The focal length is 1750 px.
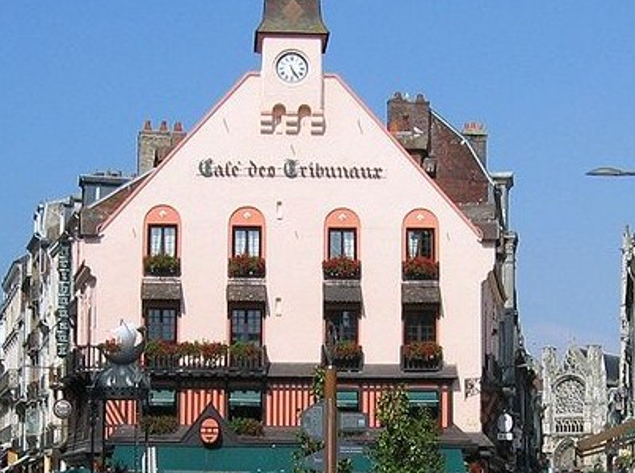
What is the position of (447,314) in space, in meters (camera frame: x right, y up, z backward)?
(4.35, -2.58, -58.29)

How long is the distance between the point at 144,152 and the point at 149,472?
22514 mm

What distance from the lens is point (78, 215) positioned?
204ft

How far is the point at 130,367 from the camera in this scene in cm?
4132

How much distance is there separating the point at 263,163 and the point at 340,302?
5.25 meters

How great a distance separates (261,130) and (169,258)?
5209mm

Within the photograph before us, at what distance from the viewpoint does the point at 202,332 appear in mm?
57676

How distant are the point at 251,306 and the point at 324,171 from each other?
16.6 ft

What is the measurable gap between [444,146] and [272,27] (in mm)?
16062

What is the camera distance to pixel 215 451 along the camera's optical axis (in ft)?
184

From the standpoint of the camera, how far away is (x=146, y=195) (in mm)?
57836

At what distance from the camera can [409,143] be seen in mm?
67151

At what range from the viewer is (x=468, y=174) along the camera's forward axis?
71.4 m

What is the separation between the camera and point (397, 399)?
3959cm

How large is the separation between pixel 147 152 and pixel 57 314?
727 centimetres

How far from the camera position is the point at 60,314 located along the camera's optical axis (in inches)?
2601

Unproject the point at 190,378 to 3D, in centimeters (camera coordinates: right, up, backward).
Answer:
(-413, -462, -5668)

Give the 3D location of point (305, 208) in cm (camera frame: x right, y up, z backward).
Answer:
(-39, 94, -5802)
